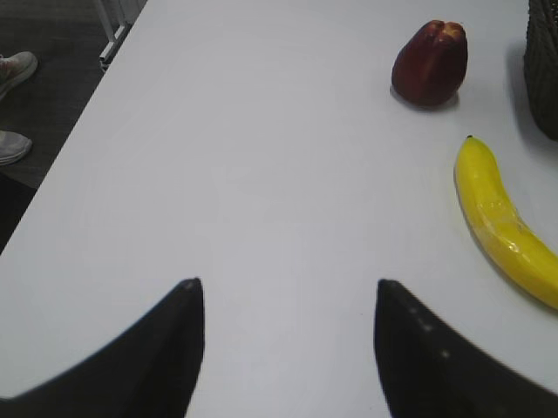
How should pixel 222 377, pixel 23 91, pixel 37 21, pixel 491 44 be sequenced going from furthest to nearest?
pixel 37 21
pixel 23 91
pixel 491 44
pixel 222 377

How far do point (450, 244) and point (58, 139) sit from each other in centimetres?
160.9

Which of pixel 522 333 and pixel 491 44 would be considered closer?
pixel 522 333

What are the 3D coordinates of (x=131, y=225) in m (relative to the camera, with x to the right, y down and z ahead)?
(-0.132, 0.028, 0.384)

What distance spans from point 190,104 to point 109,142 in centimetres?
9.8

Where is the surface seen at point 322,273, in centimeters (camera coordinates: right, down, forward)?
(3.5, 6.3, 34.7)

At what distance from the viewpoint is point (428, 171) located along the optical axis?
409 mm

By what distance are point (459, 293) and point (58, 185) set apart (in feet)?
1.217

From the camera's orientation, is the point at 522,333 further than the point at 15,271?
No

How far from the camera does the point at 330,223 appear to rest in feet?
1.234

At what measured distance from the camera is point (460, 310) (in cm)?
32.3

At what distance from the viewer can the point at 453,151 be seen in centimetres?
42.6

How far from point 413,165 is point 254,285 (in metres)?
0.194

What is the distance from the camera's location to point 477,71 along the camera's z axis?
50.6 centimetres

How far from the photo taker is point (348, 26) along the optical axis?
57.3 cm

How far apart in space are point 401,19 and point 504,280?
38.9 centimetres

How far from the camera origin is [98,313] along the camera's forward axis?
1.099ft

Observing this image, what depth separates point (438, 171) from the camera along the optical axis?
0.408 meters

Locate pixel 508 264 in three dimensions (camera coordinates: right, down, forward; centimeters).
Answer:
(17.1, 5.2, 32.3)

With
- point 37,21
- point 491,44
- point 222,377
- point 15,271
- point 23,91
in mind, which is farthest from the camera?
point 37,21

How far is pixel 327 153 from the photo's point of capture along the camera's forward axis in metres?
0.429

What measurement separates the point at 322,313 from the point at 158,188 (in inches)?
7.68

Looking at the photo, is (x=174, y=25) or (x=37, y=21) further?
(x=37, y=21)
